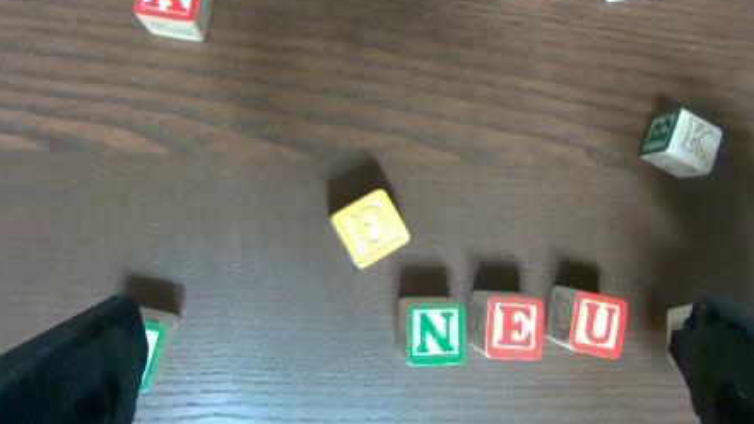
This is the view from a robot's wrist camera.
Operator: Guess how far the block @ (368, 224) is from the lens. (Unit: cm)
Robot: 27.9 centimetres
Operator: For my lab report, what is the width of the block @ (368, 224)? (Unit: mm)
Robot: 30 millimetres
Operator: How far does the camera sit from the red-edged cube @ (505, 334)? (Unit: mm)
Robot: 283 millimetres
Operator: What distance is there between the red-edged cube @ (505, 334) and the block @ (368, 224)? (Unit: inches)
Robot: 3.5 inches
